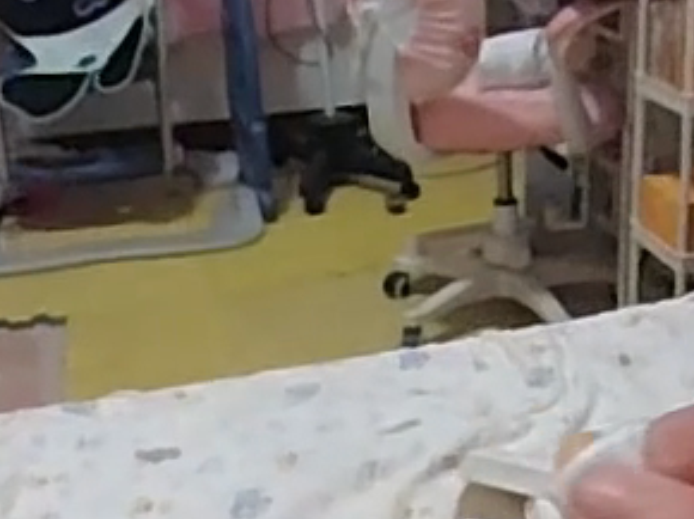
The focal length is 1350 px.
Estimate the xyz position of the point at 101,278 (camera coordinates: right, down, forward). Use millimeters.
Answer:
(-532, 42, 2944)

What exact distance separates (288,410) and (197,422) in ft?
0.30

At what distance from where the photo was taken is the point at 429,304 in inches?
103.97

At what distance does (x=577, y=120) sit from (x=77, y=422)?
4.249 ft

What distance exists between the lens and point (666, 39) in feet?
7.14

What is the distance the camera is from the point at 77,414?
1.31m

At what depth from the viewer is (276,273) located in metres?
2.93

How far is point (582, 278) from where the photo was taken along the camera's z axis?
8.674 ft

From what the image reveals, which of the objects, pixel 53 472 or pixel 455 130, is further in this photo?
pixel 455 130

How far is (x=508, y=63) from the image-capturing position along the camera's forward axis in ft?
8.27

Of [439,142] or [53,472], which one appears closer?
[53,472]

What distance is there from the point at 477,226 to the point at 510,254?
0.09 meters

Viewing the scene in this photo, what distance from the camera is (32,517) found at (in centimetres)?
115.6

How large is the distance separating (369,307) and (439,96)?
540mm

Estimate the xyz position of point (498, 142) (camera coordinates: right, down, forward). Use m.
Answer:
(0.268, -0.207, 2.370)

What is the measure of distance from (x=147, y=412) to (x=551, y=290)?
134.2 centimetres

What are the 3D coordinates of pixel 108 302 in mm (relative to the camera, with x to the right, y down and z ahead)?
(-497, 90, 2829)

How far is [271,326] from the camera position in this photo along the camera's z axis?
8.722 ft

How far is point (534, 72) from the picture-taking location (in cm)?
248.3

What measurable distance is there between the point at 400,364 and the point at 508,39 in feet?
4.09
